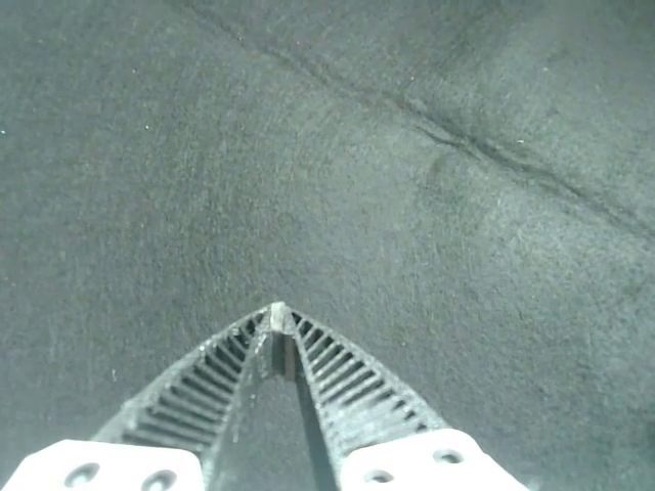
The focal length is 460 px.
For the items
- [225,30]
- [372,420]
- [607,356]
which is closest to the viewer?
[372,420]

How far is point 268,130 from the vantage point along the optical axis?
8.70 inches

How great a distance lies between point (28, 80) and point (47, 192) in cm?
6.9

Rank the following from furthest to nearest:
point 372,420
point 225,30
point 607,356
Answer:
point 225,30 → point 607,356 → point 372,420

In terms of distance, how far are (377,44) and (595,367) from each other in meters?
0.174

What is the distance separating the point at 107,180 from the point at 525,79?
0.201 meters

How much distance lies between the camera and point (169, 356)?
18.7 cm

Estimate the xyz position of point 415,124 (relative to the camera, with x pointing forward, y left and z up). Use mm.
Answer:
(217, -45, 52)

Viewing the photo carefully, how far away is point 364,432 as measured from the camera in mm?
84

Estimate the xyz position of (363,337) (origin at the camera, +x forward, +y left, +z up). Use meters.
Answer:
(0.185, -0.018, -0.040)

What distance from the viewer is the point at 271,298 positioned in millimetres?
193

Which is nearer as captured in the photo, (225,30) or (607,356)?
(607,356)

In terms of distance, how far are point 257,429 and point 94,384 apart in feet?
0.222

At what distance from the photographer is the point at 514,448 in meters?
0.167

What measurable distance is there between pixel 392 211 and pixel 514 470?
10.7cm

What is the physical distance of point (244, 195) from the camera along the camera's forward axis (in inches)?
8.27

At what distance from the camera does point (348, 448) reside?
8.1 centimetres

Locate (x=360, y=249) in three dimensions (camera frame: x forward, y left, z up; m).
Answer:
(0.198, -0.018, -0.006)

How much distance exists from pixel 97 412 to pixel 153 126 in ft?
0.425

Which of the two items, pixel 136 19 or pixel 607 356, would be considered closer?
pixel 607 356

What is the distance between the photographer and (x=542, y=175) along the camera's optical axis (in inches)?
8.04

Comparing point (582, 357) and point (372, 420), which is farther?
point (582, 357)

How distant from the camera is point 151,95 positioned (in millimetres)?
232
